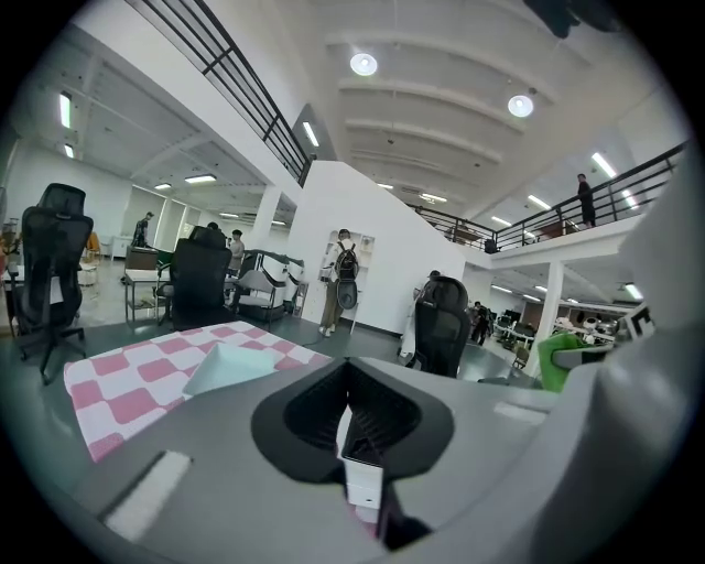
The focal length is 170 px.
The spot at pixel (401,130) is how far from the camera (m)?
4.22 meters.
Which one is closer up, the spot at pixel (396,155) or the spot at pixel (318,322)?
The spot at pixel (318,322).
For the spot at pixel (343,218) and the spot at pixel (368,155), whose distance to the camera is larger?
The spot at pixel (368,155).
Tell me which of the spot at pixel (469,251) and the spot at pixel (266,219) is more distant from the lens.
The spot at pixel (469,251).
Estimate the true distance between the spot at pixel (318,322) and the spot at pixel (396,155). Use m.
6.78 meters.
